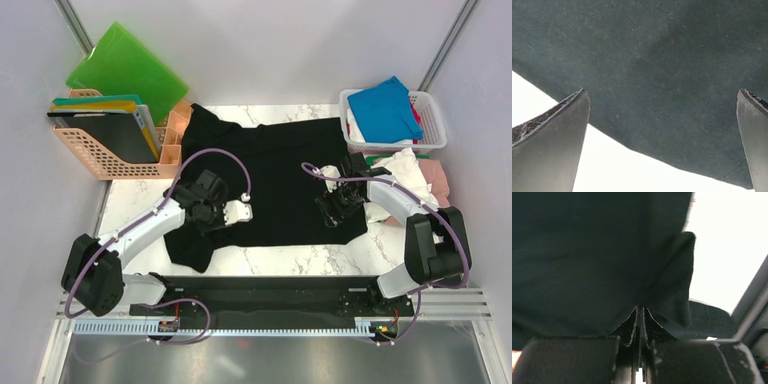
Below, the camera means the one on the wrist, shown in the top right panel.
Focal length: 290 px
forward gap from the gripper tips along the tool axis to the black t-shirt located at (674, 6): 4.3 centimeters
